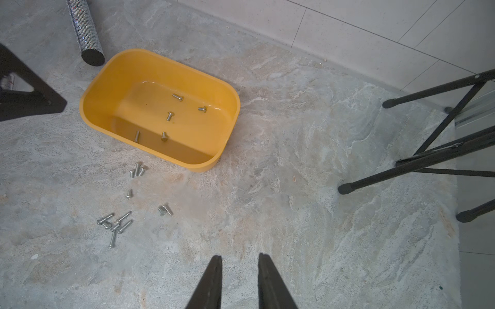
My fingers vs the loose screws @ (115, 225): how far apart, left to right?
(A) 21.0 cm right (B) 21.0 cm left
B
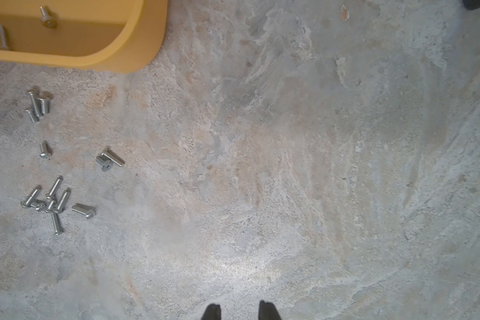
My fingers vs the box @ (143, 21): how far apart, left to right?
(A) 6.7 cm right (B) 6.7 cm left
B
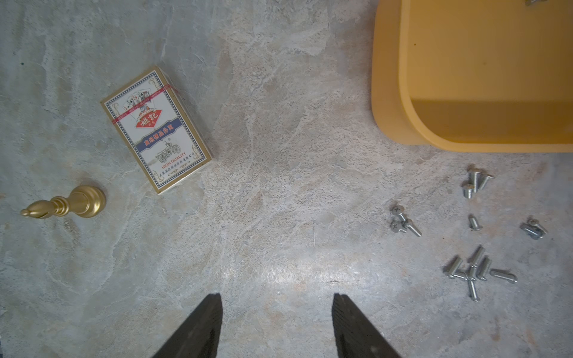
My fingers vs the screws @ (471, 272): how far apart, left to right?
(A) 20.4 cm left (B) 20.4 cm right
B
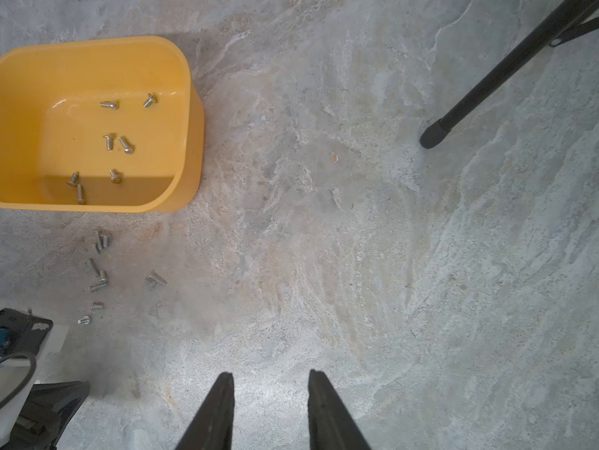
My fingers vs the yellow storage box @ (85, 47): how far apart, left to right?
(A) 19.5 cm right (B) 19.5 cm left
B
